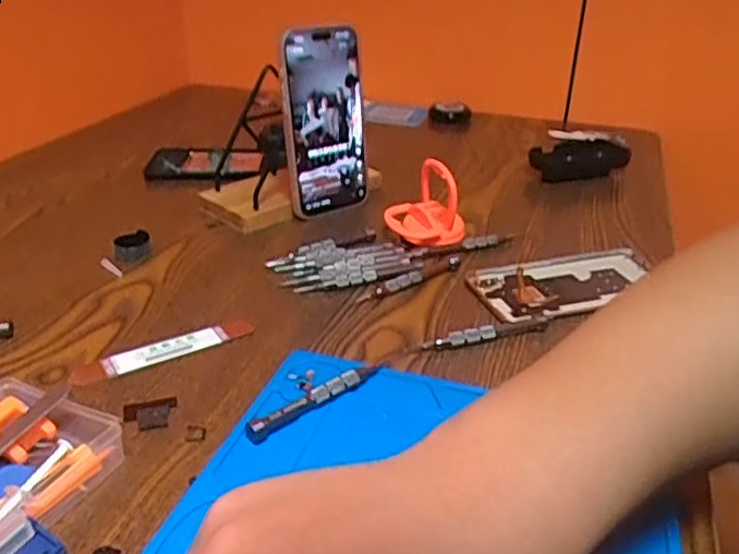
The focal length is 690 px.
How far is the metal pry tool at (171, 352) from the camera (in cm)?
45.1
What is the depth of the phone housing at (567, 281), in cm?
53.4
